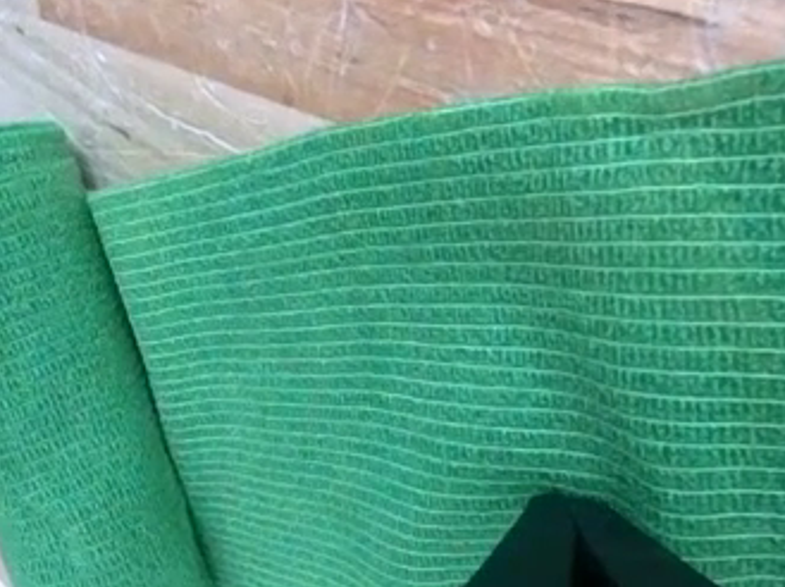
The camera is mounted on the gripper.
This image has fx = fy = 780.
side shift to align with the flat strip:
1.1 cm right
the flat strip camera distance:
7.4 cm
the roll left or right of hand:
left
